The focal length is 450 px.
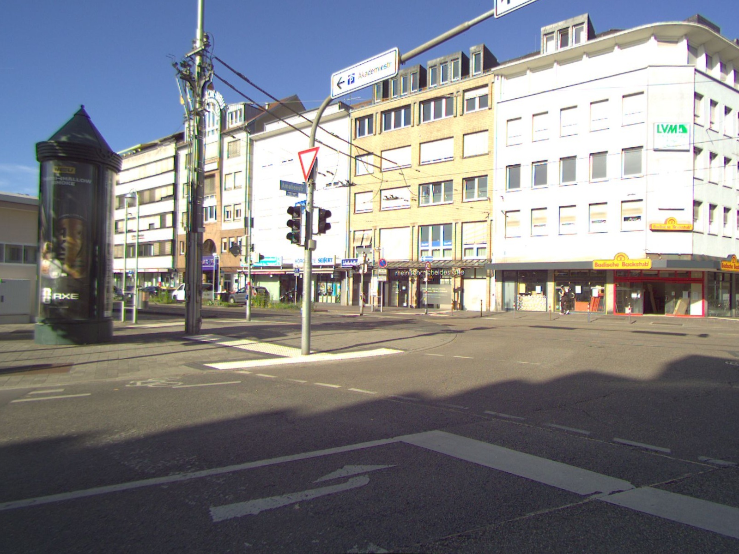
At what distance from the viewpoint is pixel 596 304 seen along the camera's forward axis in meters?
27.6

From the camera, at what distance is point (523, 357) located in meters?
8.91

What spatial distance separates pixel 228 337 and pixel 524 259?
71.4 ft

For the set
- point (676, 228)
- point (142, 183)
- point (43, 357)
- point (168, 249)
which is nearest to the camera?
point (43, 357)

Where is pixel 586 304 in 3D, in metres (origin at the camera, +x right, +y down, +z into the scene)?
(13.74, 1.63, 28.20)

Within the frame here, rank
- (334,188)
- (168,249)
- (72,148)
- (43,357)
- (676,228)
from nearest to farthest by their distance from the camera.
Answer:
(43,357)
(72,148)
(676,228)
(334,188)
(168,249)

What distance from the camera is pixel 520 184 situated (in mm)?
30469

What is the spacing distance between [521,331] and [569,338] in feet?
5.99

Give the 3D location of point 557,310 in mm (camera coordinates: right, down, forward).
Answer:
(11527, 1942, 27419)

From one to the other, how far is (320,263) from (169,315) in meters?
22.2

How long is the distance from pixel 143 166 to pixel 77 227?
2212 inches

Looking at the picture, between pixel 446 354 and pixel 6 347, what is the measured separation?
28.1 feet

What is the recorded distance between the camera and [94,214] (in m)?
10.8

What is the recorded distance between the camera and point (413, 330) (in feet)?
44.4

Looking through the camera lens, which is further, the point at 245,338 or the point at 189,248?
the point at 189,248

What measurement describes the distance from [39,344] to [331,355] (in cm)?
591

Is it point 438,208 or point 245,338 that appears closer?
point 245,338

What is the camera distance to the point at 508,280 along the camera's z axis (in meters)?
30.9

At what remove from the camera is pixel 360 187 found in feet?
128

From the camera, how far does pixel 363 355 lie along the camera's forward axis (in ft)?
31.1

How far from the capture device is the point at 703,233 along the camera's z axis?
26879mm

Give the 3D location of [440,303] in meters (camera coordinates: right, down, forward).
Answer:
(5.64, 2.00, 35.75)
